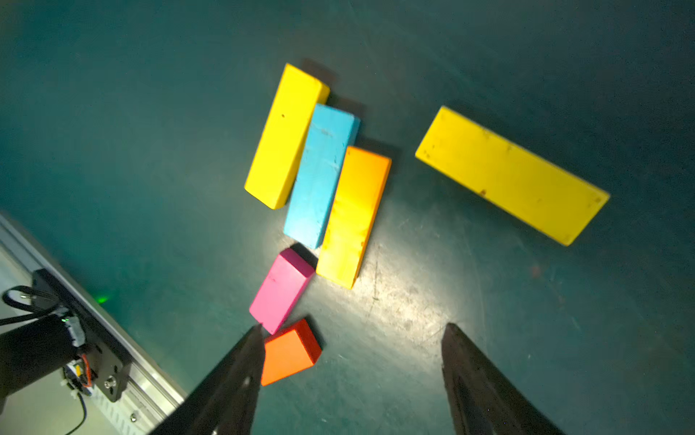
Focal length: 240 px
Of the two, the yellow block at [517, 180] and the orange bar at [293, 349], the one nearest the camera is the yellow block.
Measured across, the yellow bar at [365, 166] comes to 0.029 meters.
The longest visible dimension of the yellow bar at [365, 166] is 0.084 meters.
